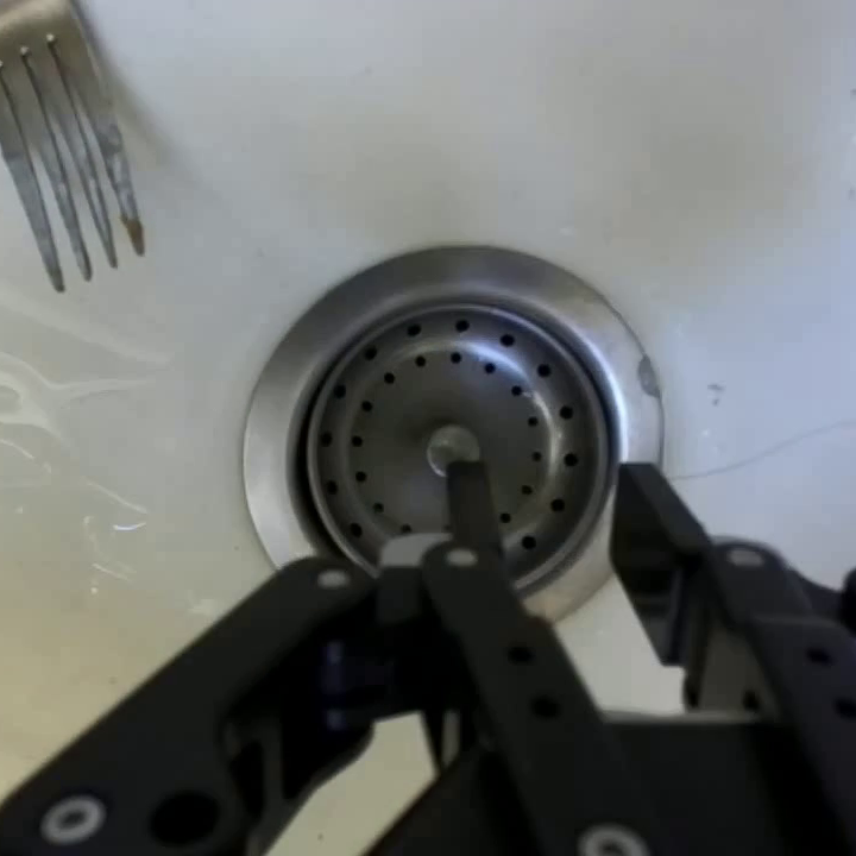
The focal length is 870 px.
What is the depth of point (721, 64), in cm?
20.1
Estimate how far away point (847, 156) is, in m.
0.209
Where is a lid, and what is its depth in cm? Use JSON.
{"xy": [438, 388], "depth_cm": 22.5}
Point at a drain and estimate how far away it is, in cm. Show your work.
Location: (277, 434)
Edge pixels: (255, 382), (661, 456)
Apparent span = sqrt((661 - 255)^2 + (456 - 382)^2) = 413 px
Actual span ≈ 10.9 cm
Distance = focal length * actual span / apparent span = 870 * 10.9 / 413 = 23.0 cm
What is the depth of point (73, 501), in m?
0.223
